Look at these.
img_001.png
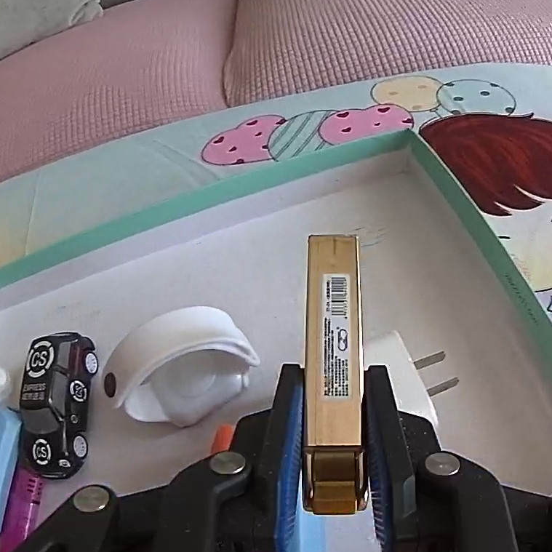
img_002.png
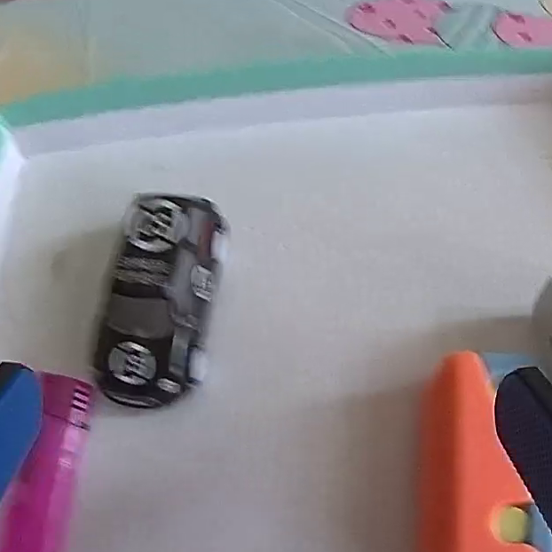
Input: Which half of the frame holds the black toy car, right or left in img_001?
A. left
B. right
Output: A. left
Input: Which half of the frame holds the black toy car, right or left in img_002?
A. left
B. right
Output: A. left
